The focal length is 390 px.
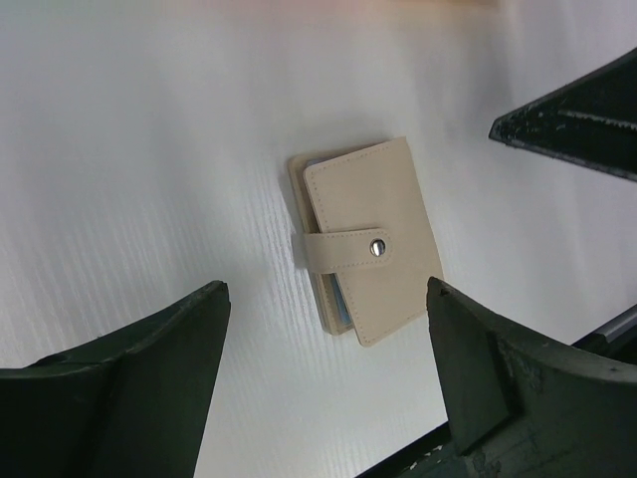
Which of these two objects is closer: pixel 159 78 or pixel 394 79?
pixel 159 78

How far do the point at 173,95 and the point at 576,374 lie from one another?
0.192m

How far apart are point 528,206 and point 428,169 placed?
102 mm

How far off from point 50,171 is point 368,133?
0.165 m

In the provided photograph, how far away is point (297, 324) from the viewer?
21.6 centimetres

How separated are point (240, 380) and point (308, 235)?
0.084 meters

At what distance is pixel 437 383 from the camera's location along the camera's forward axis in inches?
10.28

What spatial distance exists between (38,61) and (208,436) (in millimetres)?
188

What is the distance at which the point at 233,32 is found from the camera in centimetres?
19.9

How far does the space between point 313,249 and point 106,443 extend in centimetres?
14.8

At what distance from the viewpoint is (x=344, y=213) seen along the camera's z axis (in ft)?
0.712

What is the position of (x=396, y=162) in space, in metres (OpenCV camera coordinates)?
(0.044, -0.046, 0.232)

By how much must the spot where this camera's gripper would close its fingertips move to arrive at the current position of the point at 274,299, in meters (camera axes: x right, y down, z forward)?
(-0.028, 0.013, 0.060)

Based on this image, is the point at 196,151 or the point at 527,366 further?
the point at 196,151

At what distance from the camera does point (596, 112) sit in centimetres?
19.8

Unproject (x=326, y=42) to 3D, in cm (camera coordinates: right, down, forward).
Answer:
(0.2, -11.4, 22.3)

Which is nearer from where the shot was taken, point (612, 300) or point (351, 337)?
point (351, 337)

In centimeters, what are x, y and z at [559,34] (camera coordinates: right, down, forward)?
(19.5, -17.0, 31.8)

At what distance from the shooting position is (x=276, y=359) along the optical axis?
8.28 inches

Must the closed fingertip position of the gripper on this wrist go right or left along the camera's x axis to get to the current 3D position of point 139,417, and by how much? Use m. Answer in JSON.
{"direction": "left", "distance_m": 0.039}

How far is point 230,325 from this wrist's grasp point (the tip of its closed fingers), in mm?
74

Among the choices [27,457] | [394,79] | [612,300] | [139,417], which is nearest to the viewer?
[27,457]

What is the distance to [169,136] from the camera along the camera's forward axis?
0.186 meters

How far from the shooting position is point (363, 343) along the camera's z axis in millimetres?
227

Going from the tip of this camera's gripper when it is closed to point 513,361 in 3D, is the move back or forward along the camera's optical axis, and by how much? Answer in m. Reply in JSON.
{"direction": "back", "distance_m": 0.071}

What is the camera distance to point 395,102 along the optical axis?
24.4 cm

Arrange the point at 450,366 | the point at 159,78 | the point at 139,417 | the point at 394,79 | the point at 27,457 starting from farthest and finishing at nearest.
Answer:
1. the point at 394,79
2. the point at 159,78
3. the point at 450,366
4. the point at 139,417
5. the point at 27,457
